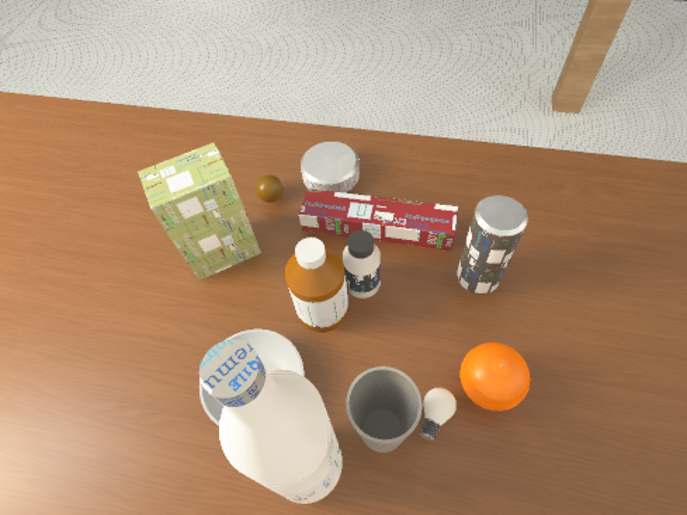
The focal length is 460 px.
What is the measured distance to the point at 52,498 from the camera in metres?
0.479

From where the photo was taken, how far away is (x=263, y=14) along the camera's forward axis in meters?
2.504

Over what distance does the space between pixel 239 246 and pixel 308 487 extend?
1.034 ft

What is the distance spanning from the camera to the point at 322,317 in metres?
0.525

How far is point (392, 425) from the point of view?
494mm

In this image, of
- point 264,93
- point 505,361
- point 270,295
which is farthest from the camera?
point 264,93

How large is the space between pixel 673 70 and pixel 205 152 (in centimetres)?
234.9

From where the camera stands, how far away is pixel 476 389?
0.465 metres

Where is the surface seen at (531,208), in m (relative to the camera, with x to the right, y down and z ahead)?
(0.261, -0.068, 0.640)

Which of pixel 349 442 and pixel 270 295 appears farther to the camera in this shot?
pixel 270 295

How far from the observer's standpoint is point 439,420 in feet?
1.555

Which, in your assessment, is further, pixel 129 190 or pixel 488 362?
pixel 129 190

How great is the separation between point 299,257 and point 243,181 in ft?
0.943

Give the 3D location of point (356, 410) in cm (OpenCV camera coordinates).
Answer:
(1.2, 14.8, 44.6)

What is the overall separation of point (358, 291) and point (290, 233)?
14.1 centimetres

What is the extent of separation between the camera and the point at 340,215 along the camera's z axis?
23.90 inches

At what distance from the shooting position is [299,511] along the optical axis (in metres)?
0.460
